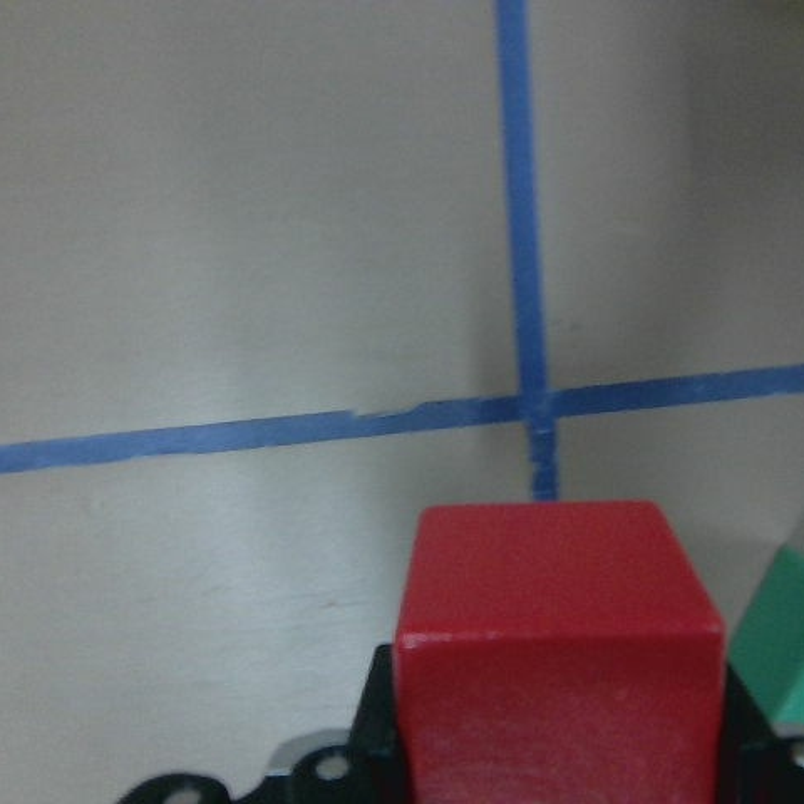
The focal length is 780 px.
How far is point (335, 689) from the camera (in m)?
0.288
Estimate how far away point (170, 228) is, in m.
0.256
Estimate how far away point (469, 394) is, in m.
0.267
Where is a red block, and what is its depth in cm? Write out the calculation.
Position in the image: (558, 645)
Endpoints: (394, 653), (722, 653)
Span in the image = 722 - 394 = 328 px
True span ≈ 4.9 cm
Depth = focal length × true span / span in the image = 780 × 4.9 / 328 = 11.7 cm
